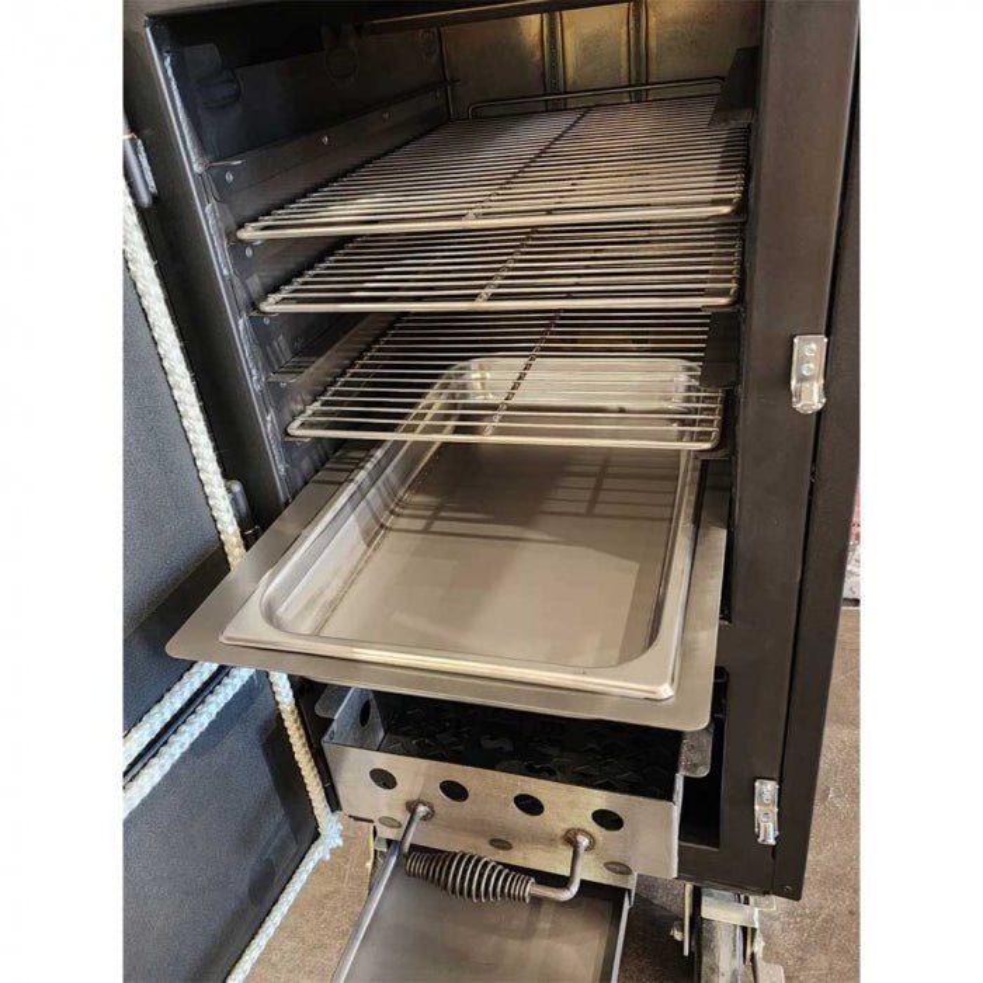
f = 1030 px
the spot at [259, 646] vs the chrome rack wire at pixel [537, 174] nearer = the spot at [259, 646]
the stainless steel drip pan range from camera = 814 mm
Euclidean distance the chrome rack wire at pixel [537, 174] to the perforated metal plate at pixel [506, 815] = 506 mm
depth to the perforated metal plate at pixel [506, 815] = 818 mm
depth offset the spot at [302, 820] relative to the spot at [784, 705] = 188 mm
